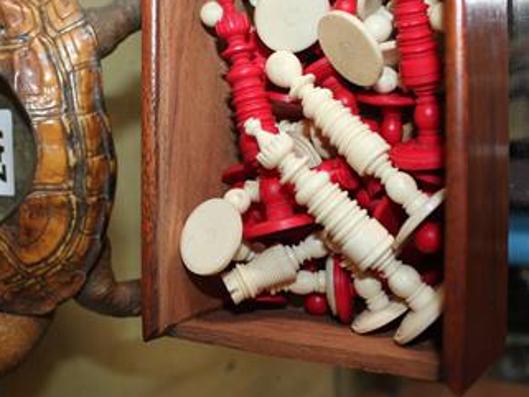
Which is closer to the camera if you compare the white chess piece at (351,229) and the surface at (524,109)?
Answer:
Pretty sure it's the white chess piece at (351,229).
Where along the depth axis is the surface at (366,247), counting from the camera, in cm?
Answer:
Around 37.8 cm.
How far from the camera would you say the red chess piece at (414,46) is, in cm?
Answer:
Roughly 37.5 cm from the viewpoint.
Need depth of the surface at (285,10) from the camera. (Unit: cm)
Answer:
The surface at (285,10) sits about 42.0 cm away.
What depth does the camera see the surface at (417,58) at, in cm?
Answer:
About 37.6 cm.
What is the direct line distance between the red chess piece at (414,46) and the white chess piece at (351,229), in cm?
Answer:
About 6.9 cm apart.
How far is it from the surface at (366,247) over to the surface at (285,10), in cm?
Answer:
Close to 10.3 cm.
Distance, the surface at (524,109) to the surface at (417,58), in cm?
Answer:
That's roughly 14.0 cm.
